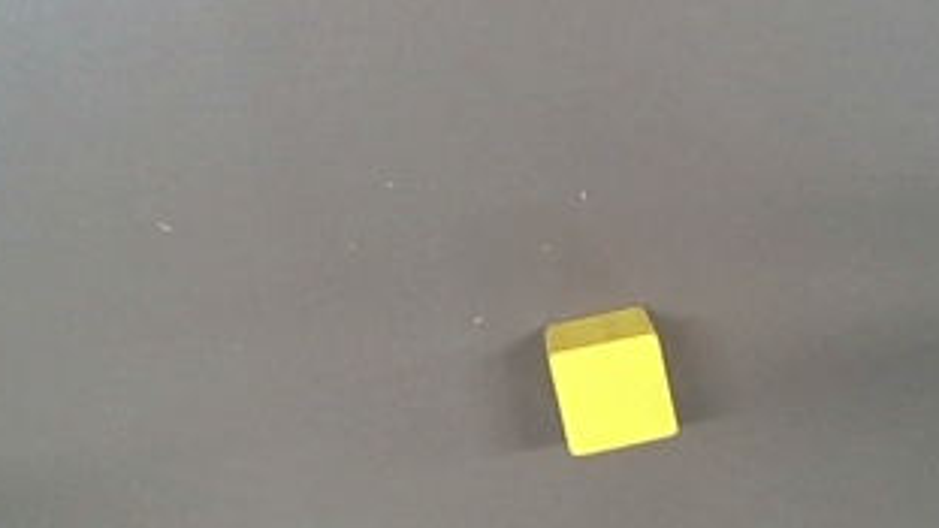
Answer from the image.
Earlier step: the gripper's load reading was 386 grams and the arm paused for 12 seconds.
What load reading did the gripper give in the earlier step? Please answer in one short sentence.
The gripper's load reading was 386 grams.
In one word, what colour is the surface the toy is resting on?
Grey
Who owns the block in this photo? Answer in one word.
Unknown
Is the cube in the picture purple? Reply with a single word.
Yellow
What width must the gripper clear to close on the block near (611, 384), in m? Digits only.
0.052
